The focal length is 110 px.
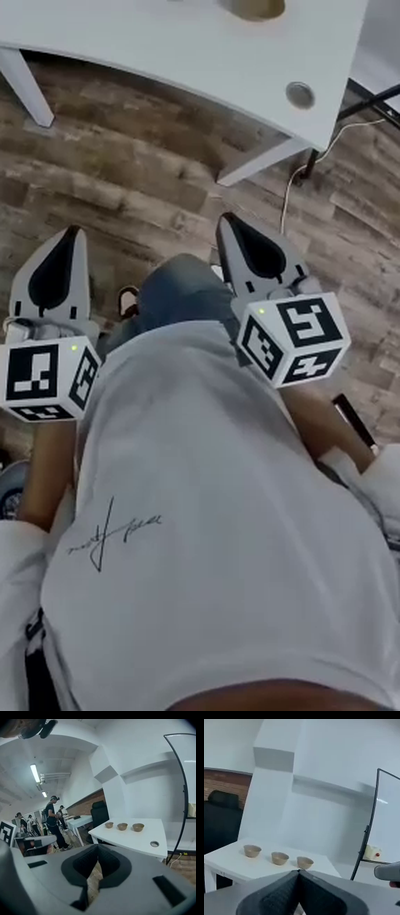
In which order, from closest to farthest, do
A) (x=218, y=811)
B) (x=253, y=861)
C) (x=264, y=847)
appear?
1. (x=253, y=861)
2. (x=264, y=847)
3. (x=218, y=811)

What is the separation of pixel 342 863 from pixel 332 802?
724 mm

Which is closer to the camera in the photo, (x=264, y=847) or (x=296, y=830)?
(x=264, y=847)

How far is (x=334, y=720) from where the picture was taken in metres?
1.048

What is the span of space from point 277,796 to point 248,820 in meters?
0.368

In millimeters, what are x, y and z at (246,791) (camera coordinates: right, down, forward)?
(-656, -306, 1197)

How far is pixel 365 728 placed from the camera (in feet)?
3.474

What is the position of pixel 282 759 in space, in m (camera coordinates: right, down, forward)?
(-0.175, -0.526, 0.924)

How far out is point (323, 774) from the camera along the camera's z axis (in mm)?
1045

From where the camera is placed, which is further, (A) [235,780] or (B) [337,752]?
(A) [235,780]

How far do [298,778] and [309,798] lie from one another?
0.250 metres

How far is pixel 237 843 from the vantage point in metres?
0.738

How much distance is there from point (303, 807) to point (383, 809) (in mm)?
798

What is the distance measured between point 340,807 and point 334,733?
33.26 inches

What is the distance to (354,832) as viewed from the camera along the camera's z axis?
1203mm

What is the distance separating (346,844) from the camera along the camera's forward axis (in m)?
1.202

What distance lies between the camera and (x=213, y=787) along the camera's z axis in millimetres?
1178

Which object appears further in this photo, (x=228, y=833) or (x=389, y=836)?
(x=228, y=833)

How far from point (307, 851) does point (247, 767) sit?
3.727 feet

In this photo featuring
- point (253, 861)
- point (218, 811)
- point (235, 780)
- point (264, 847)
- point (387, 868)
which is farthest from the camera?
point (235, 780)

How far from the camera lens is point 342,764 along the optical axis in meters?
1.051

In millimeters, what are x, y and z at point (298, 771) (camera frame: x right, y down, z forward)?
(-26, -455, 1038)

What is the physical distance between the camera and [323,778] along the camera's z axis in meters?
1.046
